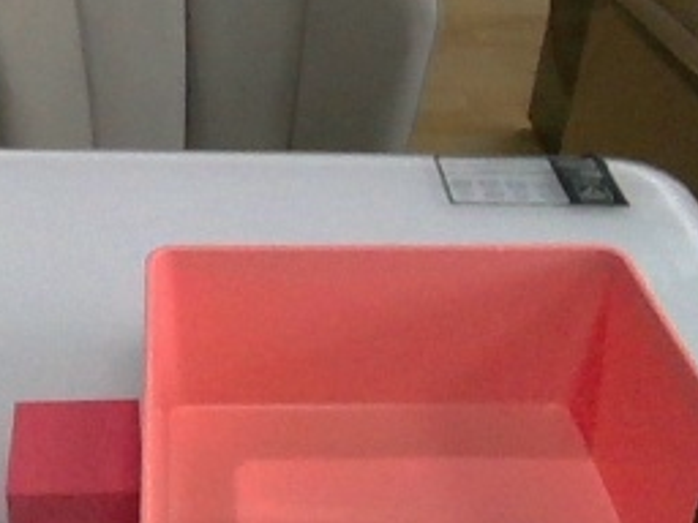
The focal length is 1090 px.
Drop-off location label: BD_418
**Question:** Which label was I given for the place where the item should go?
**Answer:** The drop-off location label is BD_418.

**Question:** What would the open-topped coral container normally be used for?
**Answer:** It is normally used for holding or storing small items.

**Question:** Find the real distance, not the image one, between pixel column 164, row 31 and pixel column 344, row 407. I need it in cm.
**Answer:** 63 cm

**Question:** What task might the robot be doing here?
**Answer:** Possibly putting a block in a bin

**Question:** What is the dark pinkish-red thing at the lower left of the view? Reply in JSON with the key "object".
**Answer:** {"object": "block"}

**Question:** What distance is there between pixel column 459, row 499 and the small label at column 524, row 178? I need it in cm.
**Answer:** 37 cm

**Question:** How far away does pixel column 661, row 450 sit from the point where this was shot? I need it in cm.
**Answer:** 55 cm

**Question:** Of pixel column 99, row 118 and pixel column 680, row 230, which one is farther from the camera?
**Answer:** pixel column 99, row 118

